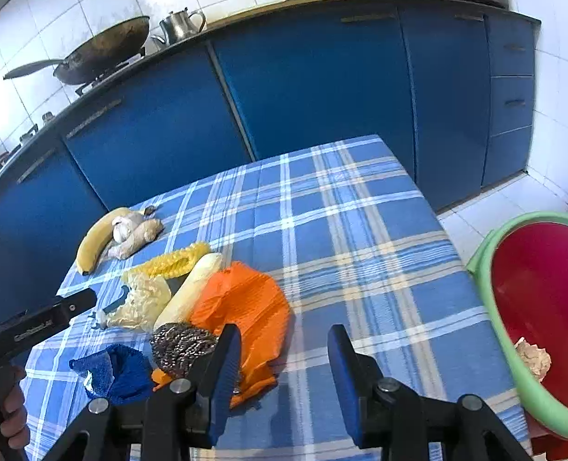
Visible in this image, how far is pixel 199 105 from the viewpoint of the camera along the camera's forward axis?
1.789 ft

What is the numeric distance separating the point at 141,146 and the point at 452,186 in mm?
994

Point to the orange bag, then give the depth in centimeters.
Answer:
(242,305), 19.8 centimeters

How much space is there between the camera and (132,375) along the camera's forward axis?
0.18 metres

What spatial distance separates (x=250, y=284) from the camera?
7.90 inches

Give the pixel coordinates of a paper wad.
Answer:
[532,355]

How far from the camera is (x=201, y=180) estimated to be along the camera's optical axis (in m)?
0.45

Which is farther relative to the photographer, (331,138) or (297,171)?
(331,138)

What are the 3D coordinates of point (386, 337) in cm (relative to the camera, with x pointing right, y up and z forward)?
(7.1, -7.2, 17.5)

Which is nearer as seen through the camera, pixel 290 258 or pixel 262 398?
pixel 262 398

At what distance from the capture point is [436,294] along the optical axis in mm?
186

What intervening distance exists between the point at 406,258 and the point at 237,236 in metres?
0.18

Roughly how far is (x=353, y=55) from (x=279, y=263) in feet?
1.86

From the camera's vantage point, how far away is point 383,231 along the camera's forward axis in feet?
0.82

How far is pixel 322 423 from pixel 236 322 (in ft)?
0.31

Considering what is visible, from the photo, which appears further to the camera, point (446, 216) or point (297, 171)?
point (446, 216)

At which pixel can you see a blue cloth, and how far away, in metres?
(118,368), 0.179 metres

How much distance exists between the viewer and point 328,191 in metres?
0.32

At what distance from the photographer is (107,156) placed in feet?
1.75

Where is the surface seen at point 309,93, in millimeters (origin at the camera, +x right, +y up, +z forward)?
(58, 318, 595)
